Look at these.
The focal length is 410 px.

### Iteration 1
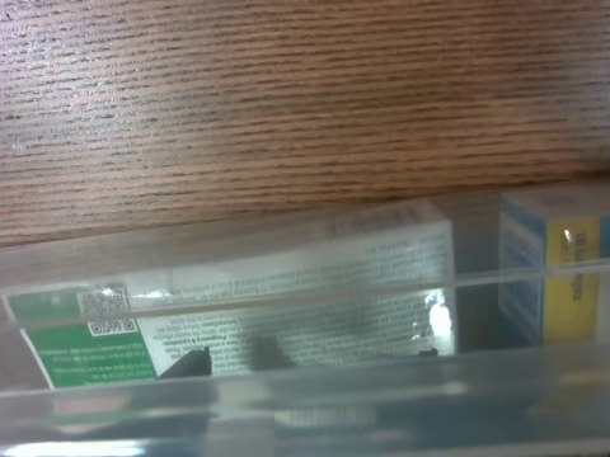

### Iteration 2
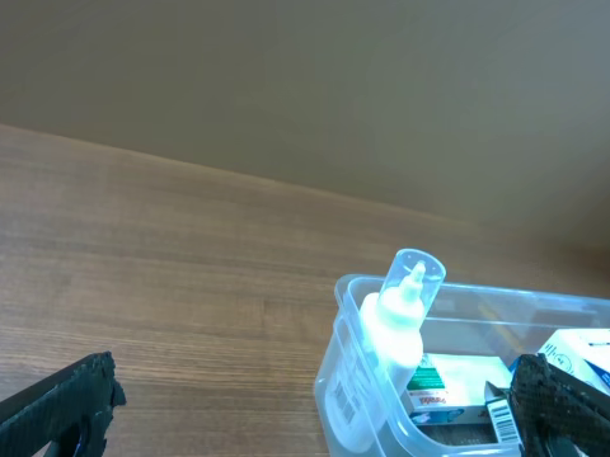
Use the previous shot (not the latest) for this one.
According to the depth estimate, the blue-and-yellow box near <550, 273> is 111 millimetres from the camera.
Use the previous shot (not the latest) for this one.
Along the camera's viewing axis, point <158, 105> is 127 millimetres out.
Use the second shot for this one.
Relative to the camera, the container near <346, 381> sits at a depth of 258 millimetres.
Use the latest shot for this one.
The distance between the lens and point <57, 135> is 552 millimetres.
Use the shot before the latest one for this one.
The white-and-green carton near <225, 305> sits 124 millimetres from the camera.
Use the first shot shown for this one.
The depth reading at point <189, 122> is 128 millimetres.
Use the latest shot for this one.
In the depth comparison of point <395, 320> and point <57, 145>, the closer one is point <395, 320>.
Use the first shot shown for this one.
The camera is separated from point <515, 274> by 113 millimetres.
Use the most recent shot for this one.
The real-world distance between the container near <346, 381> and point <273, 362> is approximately 85 millimetres.
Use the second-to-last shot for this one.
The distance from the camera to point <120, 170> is 133 millimetres.
